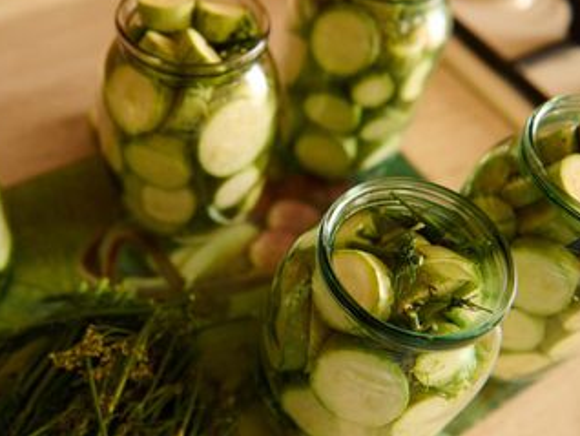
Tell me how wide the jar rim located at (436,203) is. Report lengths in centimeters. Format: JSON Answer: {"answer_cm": 8.8}
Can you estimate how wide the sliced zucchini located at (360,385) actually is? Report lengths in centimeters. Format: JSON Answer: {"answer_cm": 4.1}
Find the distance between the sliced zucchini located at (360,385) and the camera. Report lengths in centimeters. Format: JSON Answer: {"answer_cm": 36.5}
